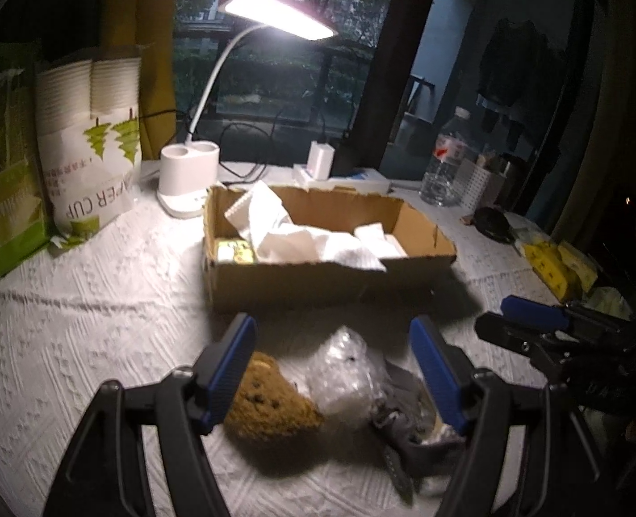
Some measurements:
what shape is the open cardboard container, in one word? rectangular
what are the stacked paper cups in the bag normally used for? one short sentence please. they're used for holding drinks.
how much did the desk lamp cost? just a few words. can't tell from the photo
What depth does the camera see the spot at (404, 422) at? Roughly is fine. approximately 0.16 m
